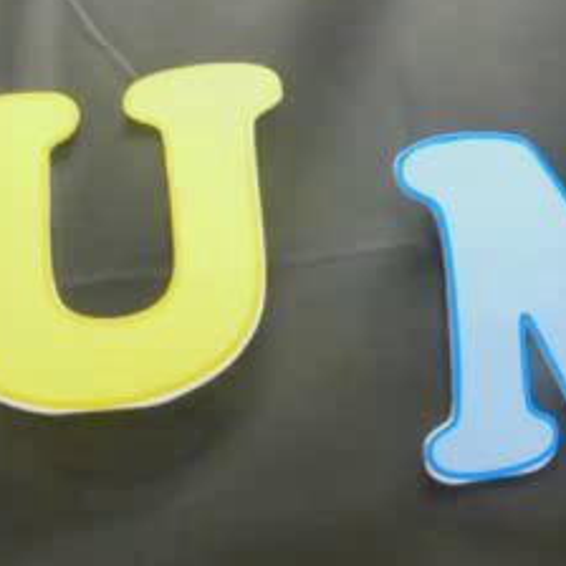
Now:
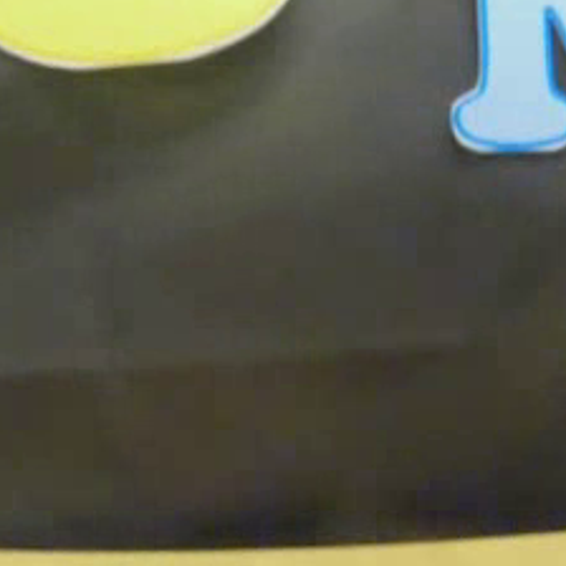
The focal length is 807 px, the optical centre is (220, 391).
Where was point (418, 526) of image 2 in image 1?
out of view
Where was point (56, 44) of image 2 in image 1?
[28, 387]
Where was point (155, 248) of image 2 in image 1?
out of view
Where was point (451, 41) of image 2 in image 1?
[422, 365]
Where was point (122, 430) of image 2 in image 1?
out of view
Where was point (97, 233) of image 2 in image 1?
out of view
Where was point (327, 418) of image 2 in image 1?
out of view
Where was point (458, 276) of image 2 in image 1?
out of view
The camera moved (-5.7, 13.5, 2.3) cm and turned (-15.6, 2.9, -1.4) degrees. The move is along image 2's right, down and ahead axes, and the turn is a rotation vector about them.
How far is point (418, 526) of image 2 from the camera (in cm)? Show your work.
Same point in image 1: out of view, so can't triangulate
Depth by eye ~ 74.3 cm
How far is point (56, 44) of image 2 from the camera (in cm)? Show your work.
Same point in image 1: (28, 387)
Lens distortion: too large to triangulate
Depth by eye ~ 60.3 cm
